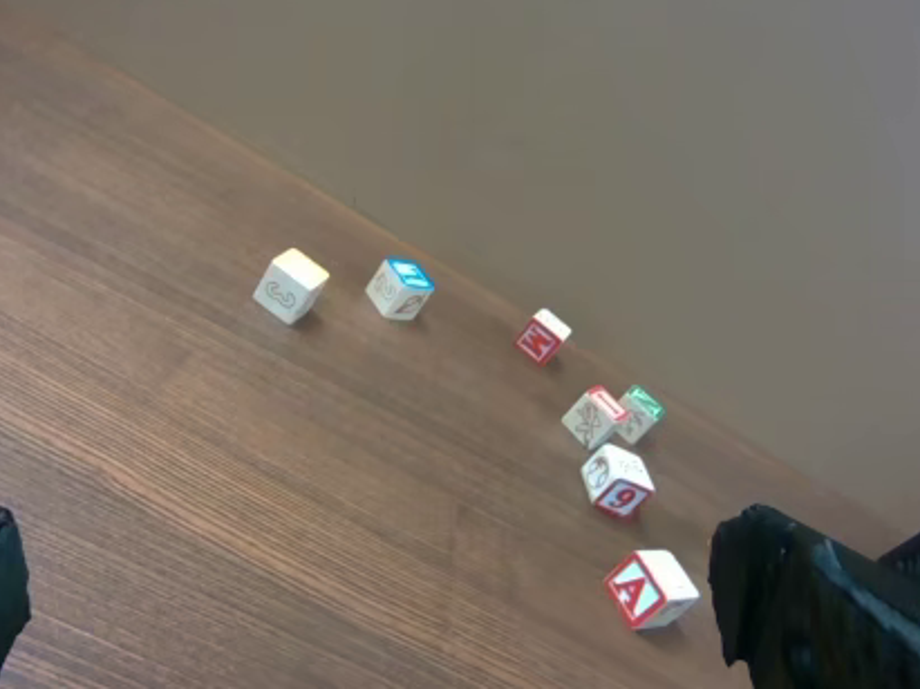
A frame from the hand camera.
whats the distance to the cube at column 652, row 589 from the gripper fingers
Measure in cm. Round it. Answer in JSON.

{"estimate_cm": 34}

